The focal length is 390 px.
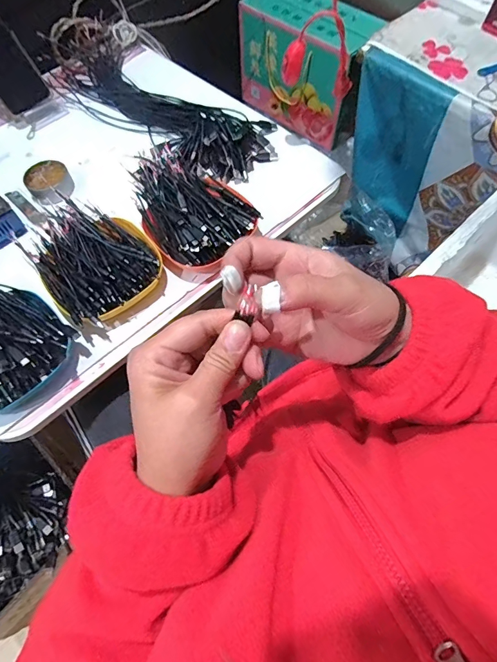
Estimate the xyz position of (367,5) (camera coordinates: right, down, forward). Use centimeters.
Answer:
(26.5, -72.6, 86.7)

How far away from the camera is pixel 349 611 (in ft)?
0.63

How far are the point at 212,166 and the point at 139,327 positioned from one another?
0.875ft

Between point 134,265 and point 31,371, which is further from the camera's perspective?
point 134,265

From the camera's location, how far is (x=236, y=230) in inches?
19.26

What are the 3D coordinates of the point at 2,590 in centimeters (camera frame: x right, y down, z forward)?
(-39.1, 41.4, 61.8)

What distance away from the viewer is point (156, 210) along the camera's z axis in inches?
19.86

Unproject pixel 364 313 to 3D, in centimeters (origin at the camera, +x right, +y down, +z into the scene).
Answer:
(7.3, -1.1, 24.4)

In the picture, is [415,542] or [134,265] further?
[134,265]

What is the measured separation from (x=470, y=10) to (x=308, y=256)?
78.5 cm

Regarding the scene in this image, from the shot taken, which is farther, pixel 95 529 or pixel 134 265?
pixel 134 265

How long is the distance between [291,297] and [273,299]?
0.034 feet

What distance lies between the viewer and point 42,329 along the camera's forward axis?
435mm

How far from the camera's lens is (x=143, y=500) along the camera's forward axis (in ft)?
0.73

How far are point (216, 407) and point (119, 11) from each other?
2.788 ft

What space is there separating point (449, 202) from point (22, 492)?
0.95 meters

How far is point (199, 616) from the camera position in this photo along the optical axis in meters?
0.21

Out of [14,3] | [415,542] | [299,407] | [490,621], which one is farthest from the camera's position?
[14,3]

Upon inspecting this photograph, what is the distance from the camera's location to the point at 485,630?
171 mm

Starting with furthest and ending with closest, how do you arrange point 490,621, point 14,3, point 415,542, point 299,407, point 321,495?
point 14,3, point 299,407, point 321,495, point 415,542, point 490,621

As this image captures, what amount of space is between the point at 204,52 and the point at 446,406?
1.16 meters

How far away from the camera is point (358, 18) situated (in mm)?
857

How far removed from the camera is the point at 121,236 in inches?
19.60
